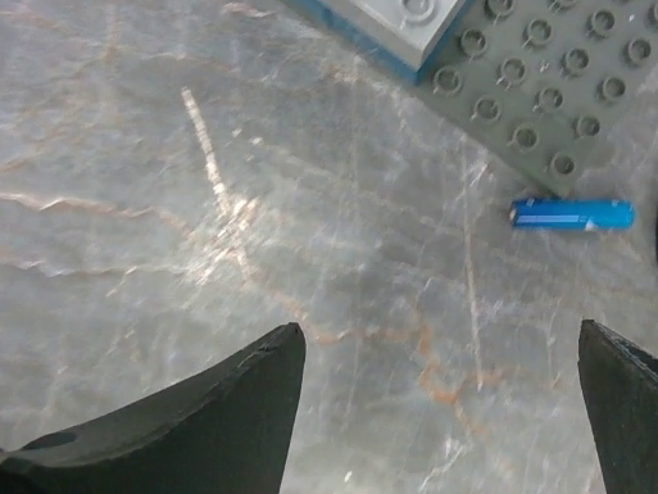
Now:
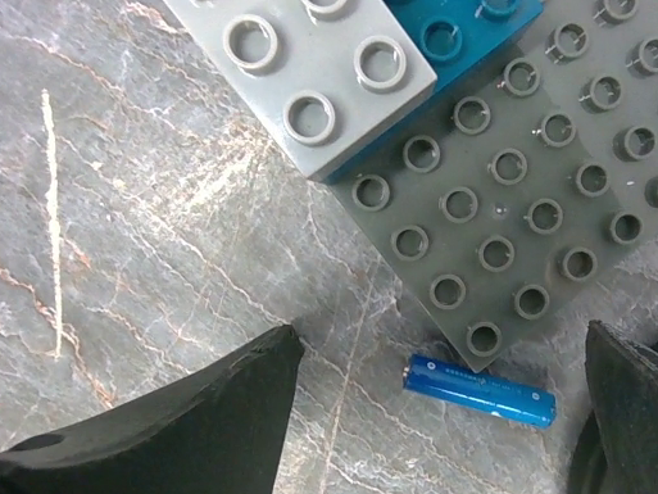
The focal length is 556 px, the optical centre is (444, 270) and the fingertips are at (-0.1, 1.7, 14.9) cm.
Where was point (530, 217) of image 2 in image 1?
[567, 64]
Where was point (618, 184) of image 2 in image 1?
[624, 19]
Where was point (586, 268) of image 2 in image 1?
[621, 89]
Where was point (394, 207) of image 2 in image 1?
[466, 87]
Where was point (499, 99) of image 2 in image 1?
out of view
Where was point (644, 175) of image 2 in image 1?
[640, 6]
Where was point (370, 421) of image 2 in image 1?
[495, 266]
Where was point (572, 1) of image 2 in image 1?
out of view
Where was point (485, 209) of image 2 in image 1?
[532, 68]
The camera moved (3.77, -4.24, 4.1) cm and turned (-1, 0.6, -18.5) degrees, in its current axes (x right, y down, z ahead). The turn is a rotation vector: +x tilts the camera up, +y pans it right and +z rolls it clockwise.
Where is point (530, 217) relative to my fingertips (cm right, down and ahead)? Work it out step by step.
Same point in image 1: (567, 64)
Lens distortion: small
Without the rotation = (567, 64) rotated by (1, -0.6, 18.5) degrees = (622, 103)
Parallax in y = 103 - 217 = -114 px
Pixels from centre = 103 - 270 = -167 px
Depth = (focal length × move down - pixels from centre × move ahead) / parallax = (556 × (-4.24) - (-167) × 4.1) / (-114) = (-2357.44 - (-684.7)) / (-114) = -1672.74 / (-114) = 14.7 cm
Right of the camera = (x - centre x) × depth / focal length = (530 - 444) × 14.7 / 556 = 2.3 cm
Down from the camera = (y - centre y) × depth / focal length = (217 - 270) × 14.7 / 556 = -1.4 cm
Offset = (right, down, depth) - fingertips = (2.3, -1.4, 14.7) - (-0.1, 1.7, 14.9) = (2.4, -3.1, -0.2) cm
Between the fingers? no
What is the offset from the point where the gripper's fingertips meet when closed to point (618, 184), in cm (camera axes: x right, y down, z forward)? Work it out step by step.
Same point in image 1: (624, 19)
Lens distortion: small
Without the rotation = (624, 19) rotated by (1, -0.6, 18.5) degrees = (691, 78)
Parallax in y = 78 - 184 = -106 px
Pixels from centre = 78 - 270 = -192 px
Depth = (focal length × move down - pixels from centre × move ahead) / parallax = (556 × (-4.24) - (-192) × 4.1) / (-106) = (-2357.44 - (-787.2)) / (-106) = -1570.24 / (-106) = 14.8 cm
Right of the camera = (x - centre x) × depth / focal length = (618 - 444) × 14.8 / 556 = 4.6 cm
Down from the camera = (y - centre y) × depth / focal length = (184 - 270) × 14.8 / 556 = -2.3 cm
Offset = (right, down, depth) - fingertips = (4.6, -2.3, 14.8) - (-0.1, 1.7, 14.9) = (4.7, -4.0, -0.1) cm
Between the fingers? no
